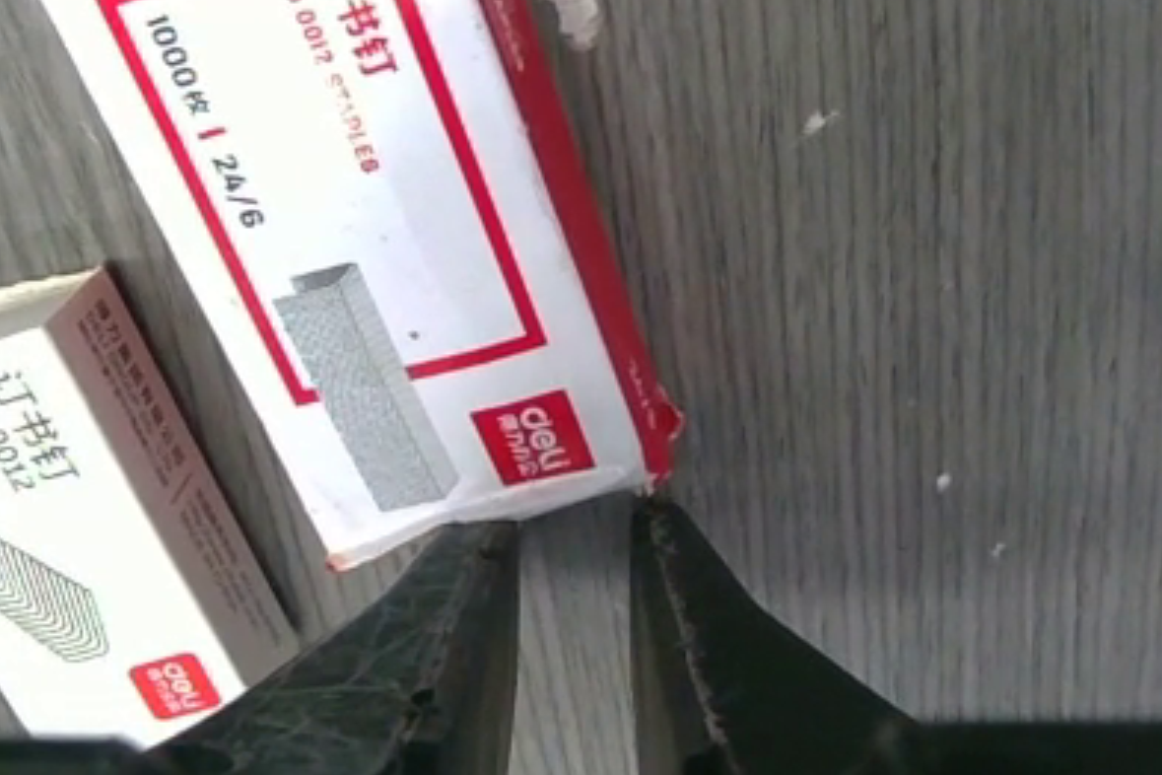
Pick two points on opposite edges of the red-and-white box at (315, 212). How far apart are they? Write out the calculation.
Actual size ≈ 3.8 cm
Edges: (180, 259), (566, 127)
Size in the image = √((566 − 180)² + (259 − 127)²) = 408 px
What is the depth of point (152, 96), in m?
0.11
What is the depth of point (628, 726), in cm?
16.7
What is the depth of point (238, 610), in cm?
14.9
